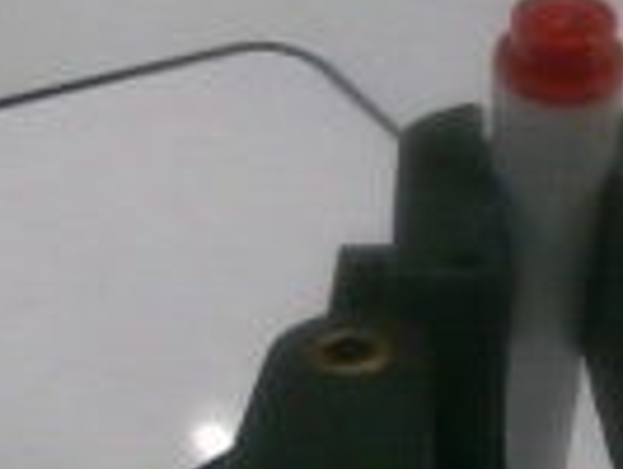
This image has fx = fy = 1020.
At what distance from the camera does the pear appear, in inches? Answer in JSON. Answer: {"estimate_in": null}
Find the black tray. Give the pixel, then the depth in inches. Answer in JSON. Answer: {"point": null, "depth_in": null}
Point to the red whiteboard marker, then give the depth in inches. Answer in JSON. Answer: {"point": [550, 189], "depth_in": 3.5}
